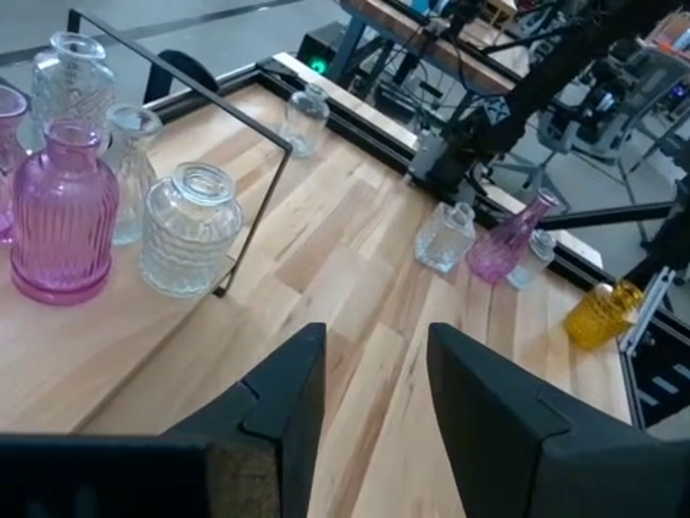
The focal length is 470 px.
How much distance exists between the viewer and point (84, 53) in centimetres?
32.3

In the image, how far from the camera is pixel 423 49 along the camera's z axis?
160.2cm

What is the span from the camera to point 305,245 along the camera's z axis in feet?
1.857

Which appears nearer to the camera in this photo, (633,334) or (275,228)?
(275,228)

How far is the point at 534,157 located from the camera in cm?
371.6

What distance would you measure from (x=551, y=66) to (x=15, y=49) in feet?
7.459

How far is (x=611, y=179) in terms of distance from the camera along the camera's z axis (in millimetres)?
4348

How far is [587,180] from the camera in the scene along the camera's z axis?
396.8cm

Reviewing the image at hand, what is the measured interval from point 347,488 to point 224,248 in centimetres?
21.8

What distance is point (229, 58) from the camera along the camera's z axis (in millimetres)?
2855

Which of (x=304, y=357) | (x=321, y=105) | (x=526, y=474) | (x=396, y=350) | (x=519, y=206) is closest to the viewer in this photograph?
(x=526, y=474)

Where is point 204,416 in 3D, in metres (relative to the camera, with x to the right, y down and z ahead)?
(-0.019, 0.021, 0.063)

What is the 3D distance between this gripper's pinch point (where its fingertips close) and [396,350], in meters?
0.413

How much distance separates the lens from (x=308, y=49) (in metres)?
2.252

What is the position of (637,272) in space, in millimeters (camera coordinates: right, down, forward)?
(467, 22, 742)

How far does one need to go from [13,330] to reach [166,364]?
114mm

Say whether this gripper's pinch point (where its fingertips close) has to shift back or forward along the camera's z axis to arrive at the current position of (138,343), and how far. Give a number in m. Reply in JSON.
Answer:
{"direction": "forward", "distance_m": 0.229}

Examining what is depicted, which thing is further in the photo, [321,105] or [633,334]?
[633,334]

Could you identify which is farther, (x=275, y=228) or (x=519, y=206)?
(x=519, y=206)

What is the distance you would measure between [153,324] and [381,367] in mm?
235

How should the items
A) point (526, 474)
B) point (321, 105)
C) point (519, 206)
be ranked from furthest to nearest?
point (519, 206) > point (321, 105) > point (526, 474)

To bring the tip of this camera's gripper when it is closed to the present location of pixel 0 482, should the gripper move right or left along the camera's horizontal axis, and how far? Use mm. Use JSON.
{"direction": "left", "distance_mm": 35}

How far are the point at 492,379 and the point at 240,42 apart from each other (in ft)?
11.216

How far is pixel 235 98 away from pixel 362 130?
23.5cm

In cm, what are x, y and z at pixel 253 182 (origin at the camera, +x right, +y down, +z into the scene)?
(-11.9, -10.0, 60.9)

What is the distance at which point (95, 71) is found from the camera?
1.079ft

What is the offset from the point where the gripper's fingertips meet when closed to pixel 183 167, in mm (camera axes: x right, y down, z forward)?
(-126, -86, 226)
